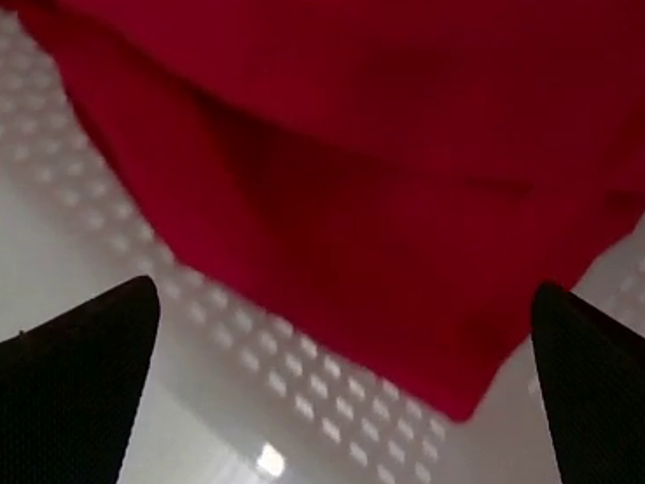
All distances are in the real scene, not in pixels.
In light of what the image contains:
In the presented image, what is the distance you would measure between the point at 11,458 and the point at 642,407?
0.084 meters

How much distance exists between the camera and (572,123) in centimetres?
22.8

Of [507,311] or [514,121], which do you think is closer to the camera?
[514,121]

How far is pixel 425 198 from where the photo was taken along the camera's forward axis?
25.7 cm

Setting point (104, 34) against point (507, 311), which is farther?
point (507, 311)

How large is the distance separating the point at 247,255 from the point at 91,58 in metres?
0.084

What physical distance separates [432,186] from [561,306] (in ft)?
0.439

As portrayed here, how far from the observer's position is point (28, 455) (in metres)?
0.100

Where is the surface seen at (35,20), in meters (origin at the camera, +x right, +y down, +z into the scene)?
(-0.097, -0.075, 0.234)

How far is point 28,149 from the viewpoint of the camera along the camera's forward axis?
213mm

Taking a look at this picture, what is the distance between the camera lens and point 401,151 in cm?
23.5

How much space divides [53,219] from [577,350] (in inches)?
6.05

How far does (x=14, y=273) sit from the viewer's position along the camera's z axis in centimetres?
32.8

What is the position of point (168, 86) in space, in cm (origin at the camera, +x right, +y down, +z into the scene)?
(-5.0, -5.1, 22.6)

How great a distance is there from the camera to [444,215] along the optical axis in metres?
0.257

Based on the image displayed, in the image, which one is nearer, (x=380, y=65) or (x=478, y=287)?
(x=380, y=65)

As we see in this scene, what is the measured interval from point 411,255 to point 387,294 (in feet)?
0.061

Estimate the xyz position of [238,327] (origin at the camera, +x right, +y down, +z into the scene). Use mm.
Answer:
(-25, 25, 209)

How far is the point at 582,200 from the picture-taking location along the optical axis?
0.250 meters

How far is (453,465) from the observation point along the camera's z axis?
0.230 metres
